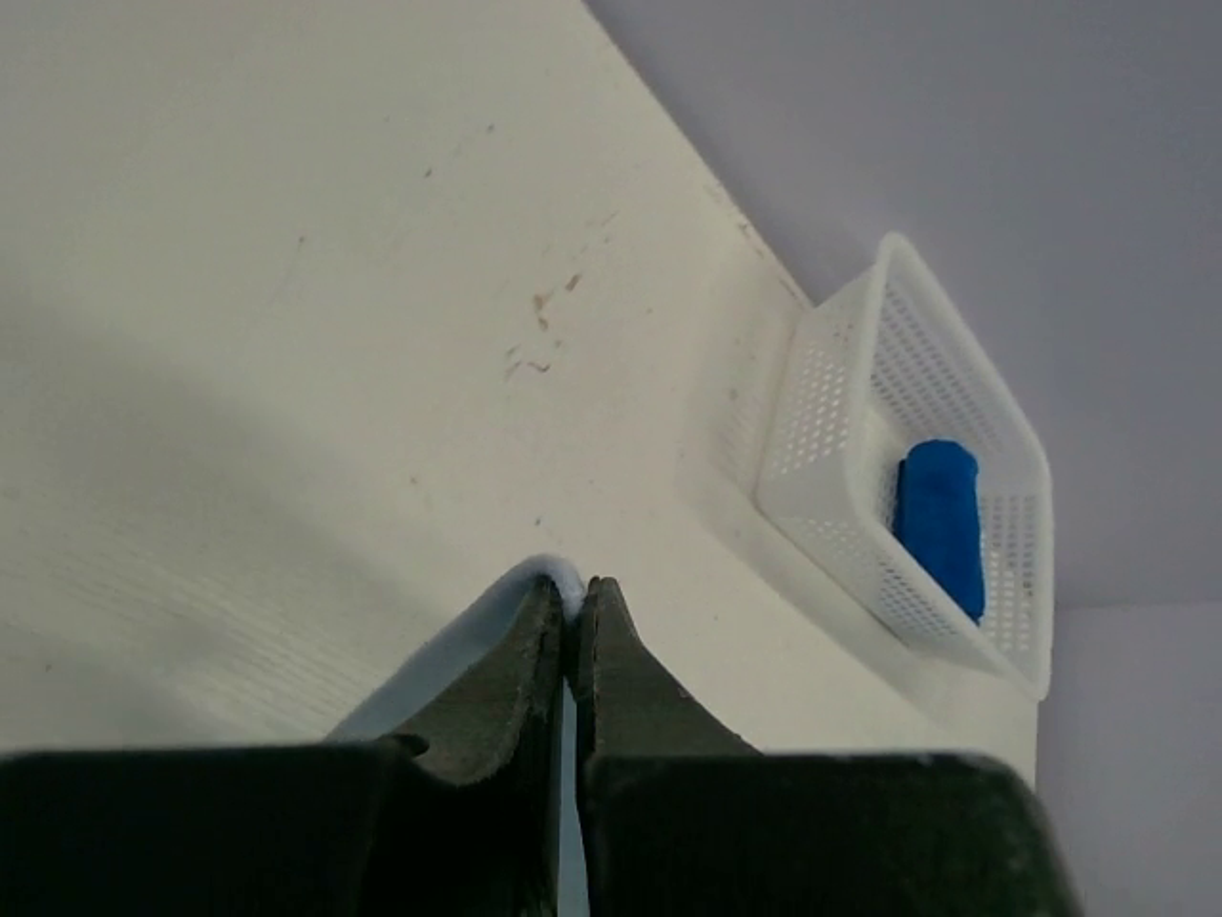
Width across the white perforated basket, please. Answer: 36.6cm
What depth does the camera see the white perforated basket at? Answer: 68.4cm
